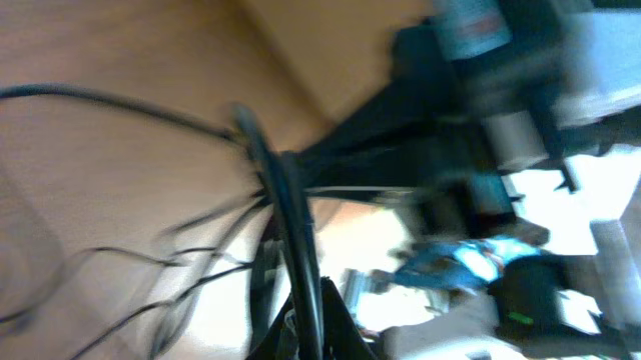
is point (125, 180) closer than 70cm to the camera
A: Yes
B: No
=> A: Yes
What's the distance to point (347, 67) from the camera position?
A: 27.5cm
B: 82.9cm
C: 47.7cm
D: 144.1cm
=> B: 82.9cm
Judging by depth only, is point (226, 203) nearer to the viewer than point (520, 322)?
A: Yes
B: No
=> B: No
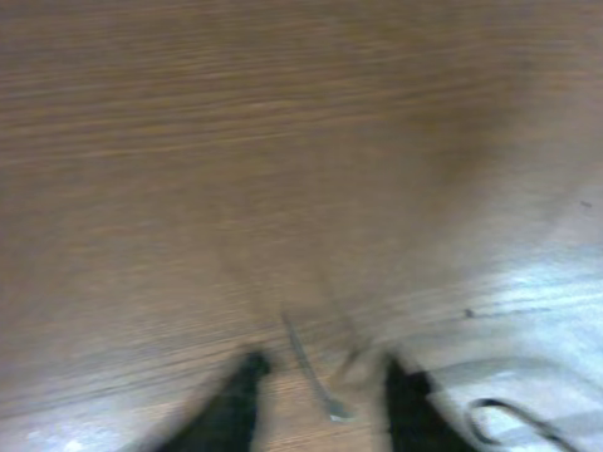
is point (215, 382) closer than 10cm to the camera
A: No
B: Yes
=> A: No
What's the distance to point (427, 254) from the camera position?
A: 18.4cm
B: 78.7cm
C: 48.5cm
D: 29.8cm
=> D: 29.8cm
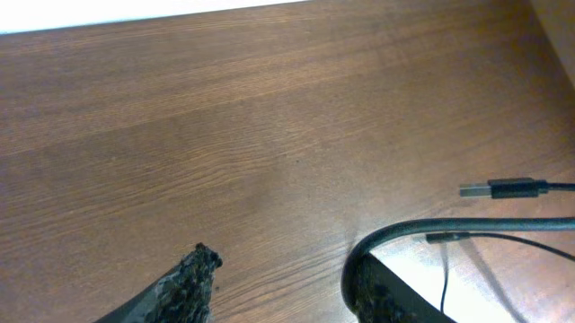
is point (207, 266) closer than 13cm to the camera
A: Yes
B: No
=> A: Yes
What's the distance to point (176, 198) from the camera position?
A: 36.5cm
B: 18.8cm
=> A: 36.5cm
